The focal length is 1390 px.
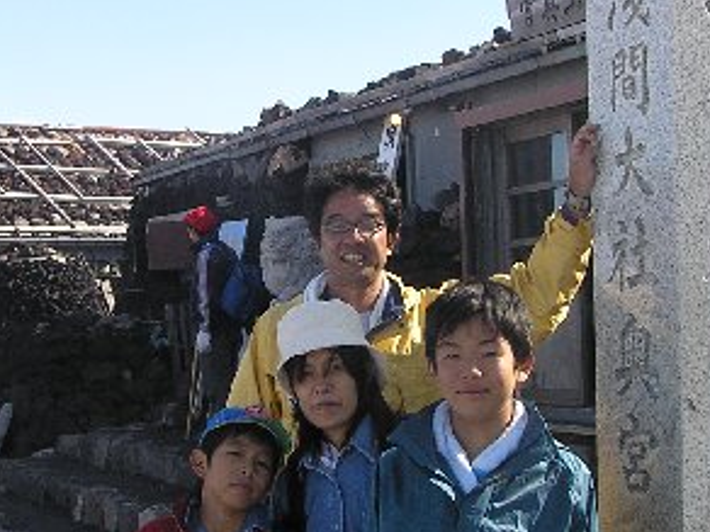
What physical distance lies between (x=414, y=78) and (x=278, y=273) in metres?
3.03

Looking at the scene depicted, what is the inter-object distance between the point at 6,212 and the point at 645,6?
20.1 metres

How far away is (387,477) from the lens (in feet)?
8.89

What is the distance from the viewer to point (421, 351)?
3358mm

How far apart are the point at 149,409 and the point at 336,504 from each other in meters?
13.1

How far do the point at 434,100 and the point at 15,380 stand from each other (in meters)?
7.46

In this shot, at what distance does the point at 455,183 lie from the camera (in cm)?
1070

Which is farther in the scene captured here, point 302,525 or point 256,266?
point 256,266

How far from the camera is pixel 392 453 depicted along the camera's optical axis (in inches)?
108

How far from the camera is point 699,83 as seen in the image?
328 cm

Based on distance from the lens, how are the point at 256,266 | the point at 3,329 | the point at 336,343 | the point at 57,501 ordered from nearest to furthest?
the point at 336,343 < the point at 256,266 < the point at 57,501 < the point at 3,329

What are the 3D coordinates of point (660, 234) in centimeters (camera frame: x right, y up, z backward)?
(71, 7, -326)

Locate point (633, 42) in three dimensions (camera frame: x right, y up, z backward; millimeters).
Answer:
(674, 542, -3371)

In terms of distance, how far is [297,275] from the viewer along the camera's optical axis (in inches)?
331

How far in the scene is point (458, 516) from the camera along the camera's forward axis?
2.62 m

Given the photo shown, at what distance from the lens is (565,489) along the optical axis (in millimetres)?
2644

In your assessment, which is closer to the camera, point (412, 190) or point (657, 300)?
point (657, 300)

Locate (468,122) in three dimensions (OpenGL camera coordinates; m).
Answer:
(0.82, 1.05, -10.12)

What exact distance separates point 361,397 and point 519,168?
723 cm

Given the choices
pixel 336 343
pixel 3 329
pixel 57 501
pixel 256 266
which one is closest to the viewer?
pixel 336 343

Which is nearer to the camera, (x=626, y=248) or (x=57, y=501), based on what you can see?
(x=626, y=248)

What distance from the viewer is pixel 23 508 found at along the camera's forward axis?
11390 millimetres

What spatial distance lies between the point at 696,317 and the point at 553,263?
1.22ft
